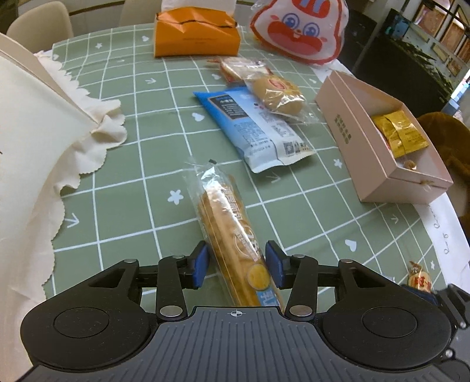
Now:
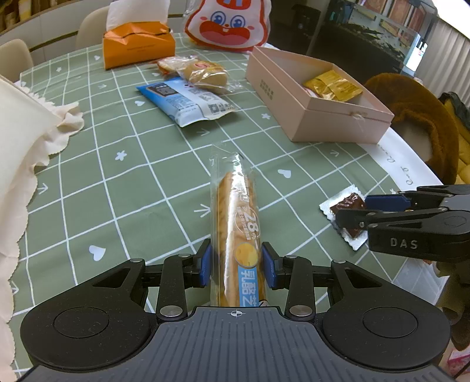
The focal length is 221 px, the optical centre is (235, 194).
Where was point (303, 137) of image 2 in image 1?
[372, 198]
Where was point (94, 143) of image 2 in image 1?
[140, 169]
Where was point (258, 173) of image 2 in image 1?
[327, 243]
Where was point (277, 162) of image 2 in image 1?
[345, 230]
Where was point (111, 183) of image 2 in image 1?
[163, 234]
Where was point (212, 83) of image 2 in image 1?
[288, 111]
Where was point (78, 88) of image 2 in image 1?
[120, 78]
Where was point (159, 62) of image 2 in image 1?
[222, 63]
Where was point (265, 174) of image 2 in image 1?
[334, 245]
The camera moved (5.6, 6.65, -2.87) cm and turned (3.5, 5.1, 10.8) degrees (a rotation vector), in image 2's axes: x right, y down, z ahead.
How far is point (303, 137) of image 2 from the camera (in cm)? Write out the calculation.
Match in image 1: (372, 198)
Lens distortion: too large to triangulate
Estimated depth ~ 27.5 cm
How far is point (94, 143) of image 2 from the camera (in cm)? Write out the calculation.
Match in image 1: (140, 169)
Lens distortion: too large to triangulate
Estimated depth ~ 21.7 cm
